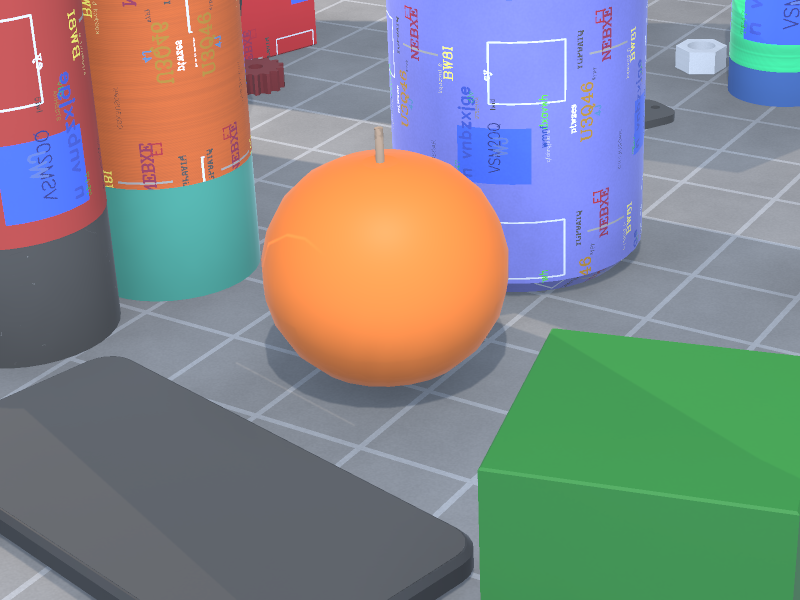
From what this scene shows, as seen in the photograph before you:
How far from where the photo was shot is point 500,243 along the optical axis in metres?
0.478

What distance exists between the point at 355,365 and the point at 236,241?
104 millimetres

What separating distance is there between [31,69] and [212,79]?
0.223 ft

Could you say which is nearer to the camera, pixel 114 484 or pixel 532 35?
pixel 114 484

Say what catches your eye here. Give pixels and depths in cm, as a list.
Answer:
- nut (700, 56): 73.2 cm

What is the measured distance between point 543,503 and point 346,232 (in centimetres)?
14.5

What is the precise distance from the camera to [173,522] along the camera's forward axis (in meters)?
0.421

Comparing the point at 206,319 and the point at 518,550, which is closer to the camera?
the point at 518,550

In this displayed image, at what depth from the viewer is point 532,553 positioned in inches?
13.39

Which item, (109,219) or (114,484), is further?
(109,219)

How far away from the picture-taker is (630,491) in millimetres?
326

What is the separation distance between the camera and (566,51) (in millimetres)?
508

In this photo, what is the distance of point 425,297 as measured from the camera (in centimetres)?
45.8

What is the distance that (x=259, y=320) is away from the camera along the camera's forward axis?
53.8 centimetres

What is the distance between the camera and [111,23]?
0.512 m

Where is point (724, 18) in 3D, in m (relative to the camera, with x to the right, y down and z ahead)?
(0.157, -0.136, 0.807)

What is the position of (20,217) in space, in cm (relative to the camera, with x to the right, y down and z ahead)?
(-11.2, -2.4, 49.5)

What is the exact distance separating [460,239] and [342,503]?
0.084 meters
